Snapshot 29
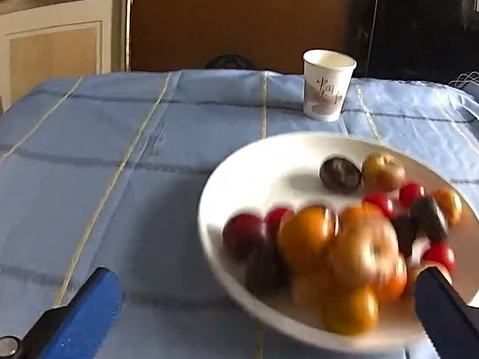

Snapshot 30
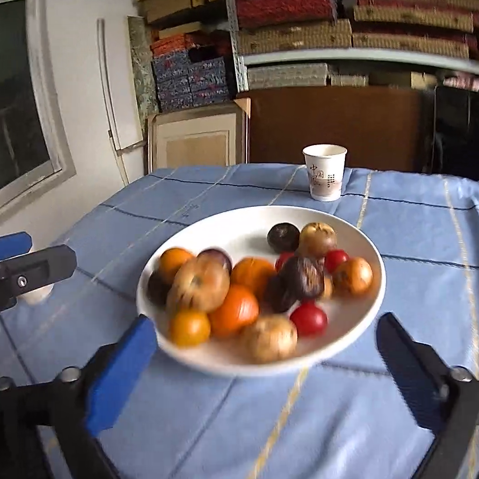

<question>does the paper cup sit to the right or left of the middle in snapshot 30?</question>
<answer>right</answer>
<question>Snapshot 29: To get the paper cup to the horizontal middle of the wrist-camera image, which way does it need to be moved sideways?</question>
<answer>left</answer>
